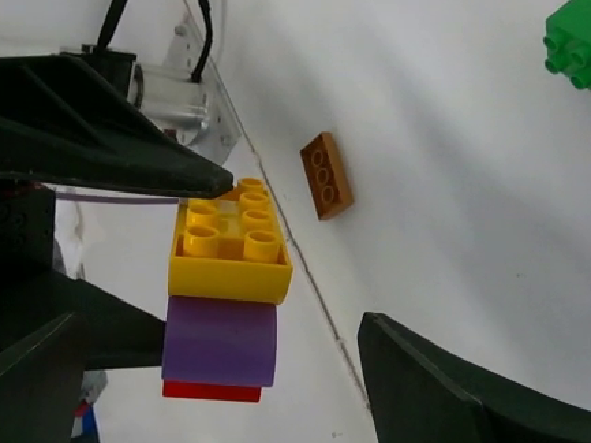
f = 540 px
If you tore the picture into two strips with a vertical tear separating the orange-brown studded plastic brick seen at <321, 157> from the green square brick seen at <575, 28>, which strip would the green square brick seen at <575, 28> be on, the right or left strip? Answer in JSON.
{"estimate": "right"}
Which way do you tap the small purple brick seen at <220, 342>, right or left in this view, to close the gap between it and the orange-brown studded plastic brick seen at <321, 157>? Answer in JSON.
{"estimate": "right"}
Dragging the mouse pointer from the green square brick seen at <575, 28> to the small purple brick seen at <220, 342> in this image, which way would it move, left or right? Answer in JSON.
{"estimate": "left"}
